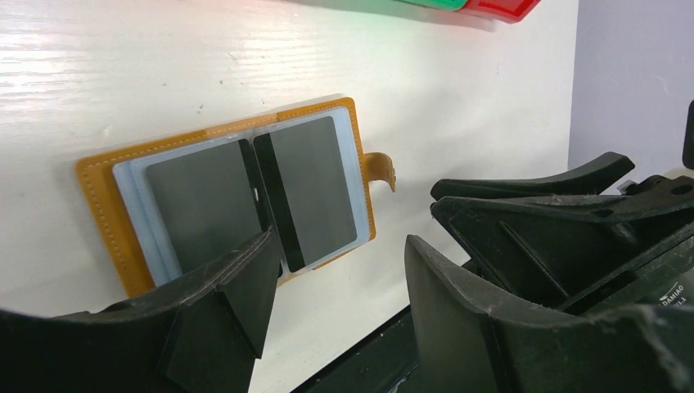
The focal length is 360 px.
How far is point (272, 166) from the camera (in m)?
0.20
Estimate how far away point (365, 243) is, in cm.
25.9
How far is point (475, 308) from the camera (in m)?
0.07
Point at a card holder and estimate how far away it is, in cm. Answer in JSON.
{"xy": [157, 190], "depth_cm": 16.0}
